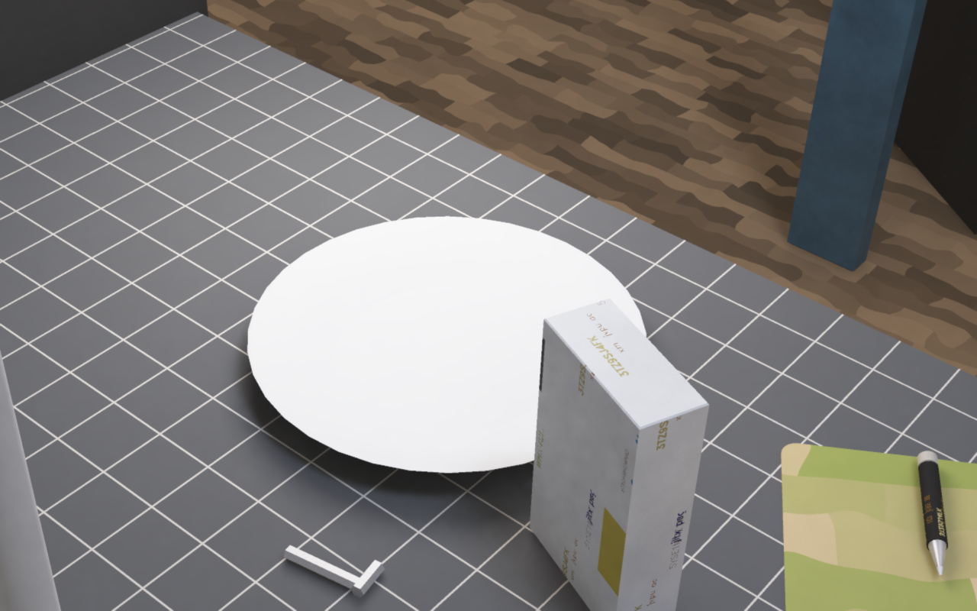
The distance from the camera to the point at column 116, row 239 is 102.7 cm.
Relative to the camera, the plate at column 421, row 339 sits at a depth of 94.5 cm.
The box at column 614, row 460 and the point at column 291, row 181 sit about 46.8 cm from each other.
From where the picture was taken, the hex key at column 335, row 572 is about 78.6 cm away.
